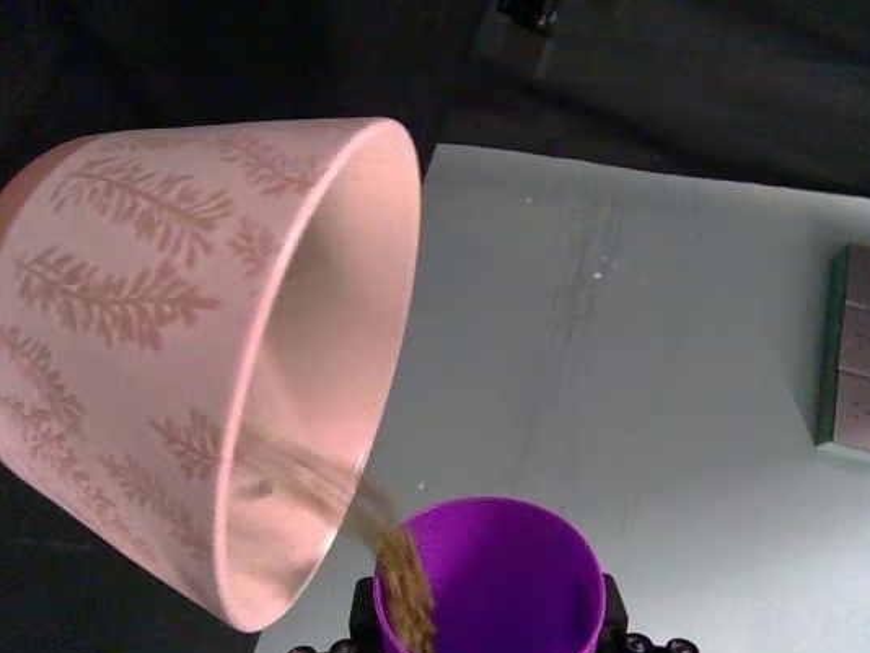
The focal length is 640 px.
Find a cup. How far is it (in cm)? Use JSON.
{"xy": [171, 290], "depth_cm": 11.7}
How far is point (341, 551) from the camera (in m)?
0.727
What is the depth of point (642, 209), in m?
0.855
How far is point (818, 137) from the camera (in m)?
0.762
